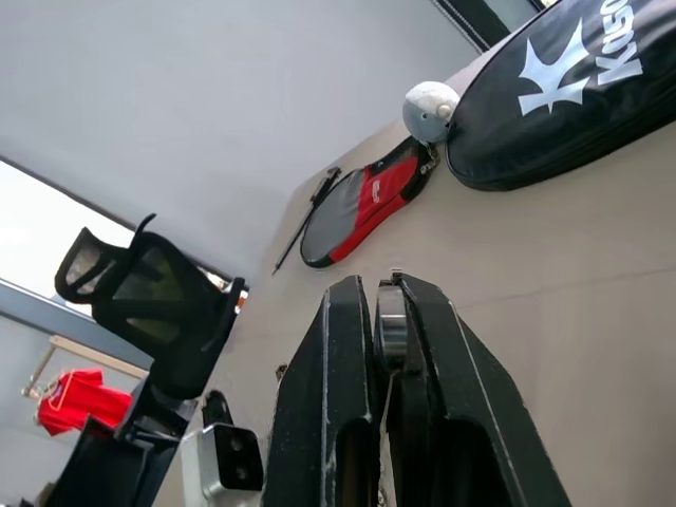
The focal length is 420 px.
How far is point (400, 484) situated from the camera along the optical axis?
0.208ft

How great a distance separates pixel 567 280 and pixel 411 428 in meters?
0.25

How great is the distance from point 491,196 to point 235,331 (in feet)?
1.78

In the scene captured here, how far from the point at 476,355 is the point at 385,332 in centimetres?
1.5

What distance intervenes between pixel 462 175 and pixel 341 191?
0.875 feet

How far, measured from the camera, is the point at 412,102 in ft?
1.60

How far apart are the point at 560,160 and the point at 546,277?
0.329 ft

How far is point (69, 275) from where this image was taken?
1.15m

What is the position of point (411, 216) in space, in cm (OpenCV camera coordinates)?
(9.0, -4.4, 47.7)

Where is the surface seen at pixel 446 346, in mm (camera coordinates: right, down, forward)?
(18, 15, 68)

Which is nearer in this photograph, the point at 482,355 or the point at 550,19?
the point at 482,355

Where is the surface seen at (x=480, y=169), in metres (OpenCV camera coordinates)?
(0.136, -0.079, 0.385)

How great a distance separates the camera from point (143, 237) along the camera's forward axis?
114.3cm

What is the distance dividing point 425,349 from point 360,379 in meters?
0.01

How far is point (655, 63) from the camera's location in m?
0.26

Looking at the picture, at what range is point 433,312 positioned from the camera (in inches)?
2.98

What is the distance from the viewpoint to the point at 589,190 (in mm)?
287

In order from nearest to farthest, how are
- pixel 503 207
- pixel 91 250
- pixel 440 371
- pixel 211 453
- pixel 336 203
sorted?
pixel 440 371
pixel 211 453
pixel 503 207
pixel 336 203
pixel 91 250

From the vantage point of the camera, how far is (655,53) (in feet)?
0.87

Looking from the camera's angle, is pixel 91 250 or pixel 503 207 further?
pixel 91 250

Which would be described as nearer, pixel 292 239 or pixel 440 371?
pixel 440 371

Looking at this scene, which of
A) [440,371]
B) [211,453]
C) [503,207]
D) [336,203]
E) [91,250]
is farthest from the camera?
[91,250]

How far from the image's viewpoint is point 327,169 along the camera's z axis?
0.83 metres
